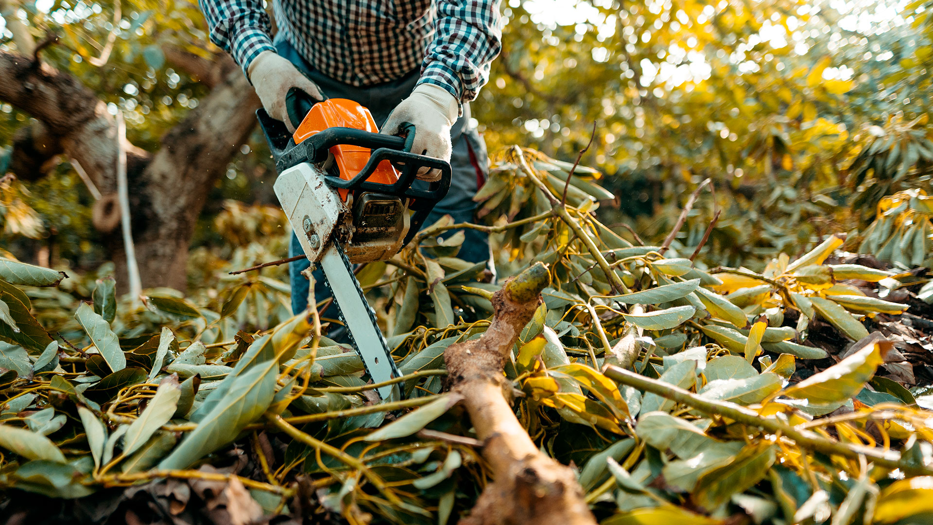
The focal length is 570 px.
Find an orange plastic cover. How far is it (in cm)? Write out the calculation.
Position in the image: (345, 150)
Edge pixels: (315, 104), (385, 183)
Apparent size = √((385 - 315)² + (183 - 104)²) = 106 px
Real size ≈ 18.2 cm
Distance from the camera = focal length · real size / apparent size = 570 · 18.2 / 106 = 97.9 cm
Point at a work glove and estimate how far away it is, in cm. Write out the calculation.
Position in the image: (426, 123)
Edge pixels: (423, 84), (431, 181)
Apparent size = √((431 - 423)² + (181 - 84)²) = 97 px
Real size ≈ 17.6 cm
Distance from the camera = focal length · real size / apparent size = 570 · 17.6 / 97 = 103.4 cm
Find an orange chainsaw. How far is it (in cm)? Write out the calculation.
Position in the image: (352, 203)
Edge pixels: (326, 100), (394, 397)
Apparent size = √((394 - 326)² + (397 - 100)²) = 305 px
Real size ≈ 48.9 cm
Distance from the camera = focal length · real size / apparent size = 570 · 48.9 / 305 = 91.4 cm
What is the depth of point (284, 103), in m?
1.135
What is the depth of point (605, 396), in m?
0.634
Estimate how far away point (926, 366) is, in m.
0.935
